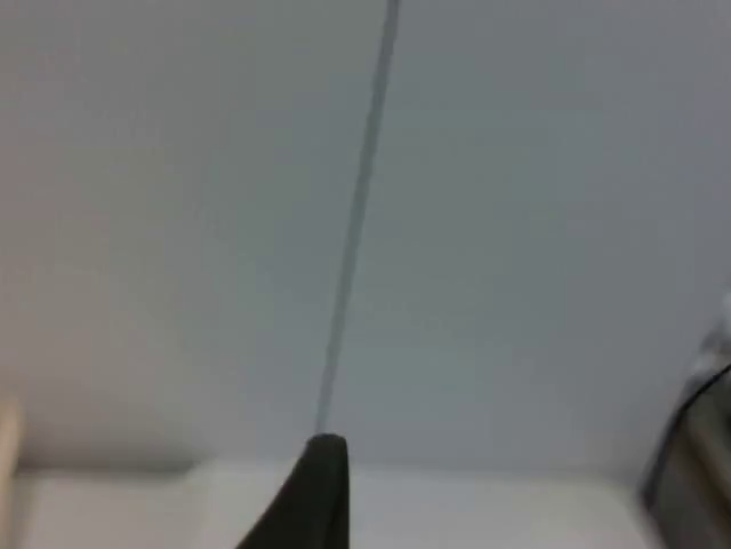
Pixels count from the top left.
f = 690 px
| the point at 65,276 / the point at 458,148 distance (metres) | 0.349 |
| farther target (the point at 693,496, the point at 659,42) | point at 693,496 |
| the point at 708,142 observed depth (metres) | 0.588 |
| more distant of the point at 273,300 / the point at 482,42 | point at 273,300 |
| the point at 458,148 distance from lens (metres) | 0.569 |
